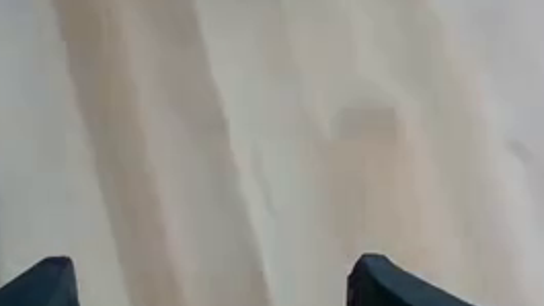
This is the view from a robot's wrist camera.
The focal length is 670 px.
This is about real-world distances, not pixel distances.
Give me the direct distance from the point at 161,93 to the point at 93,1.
6.8 cm
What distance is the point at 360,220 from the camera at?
35.7 cm
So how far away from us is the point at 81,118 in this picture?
35.8 cm
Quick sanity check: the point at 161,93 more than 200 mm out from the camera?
yes
